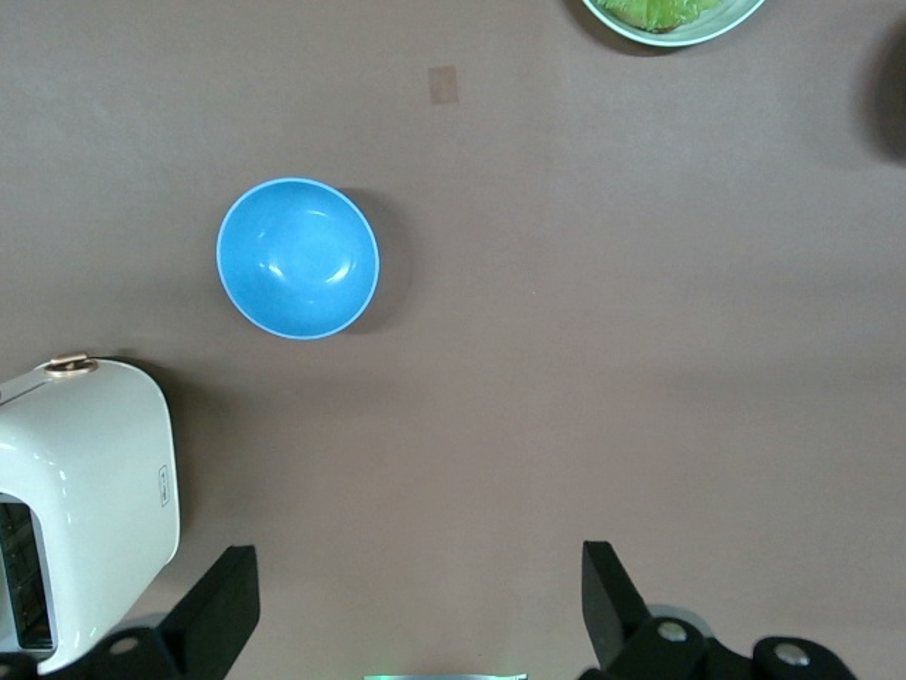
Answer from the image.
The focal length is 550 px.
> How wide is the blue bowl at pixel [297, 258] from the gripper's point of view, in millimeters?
about 132 mm
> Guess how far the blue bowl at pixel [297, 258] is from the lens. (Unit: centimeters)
about 49.7 cm
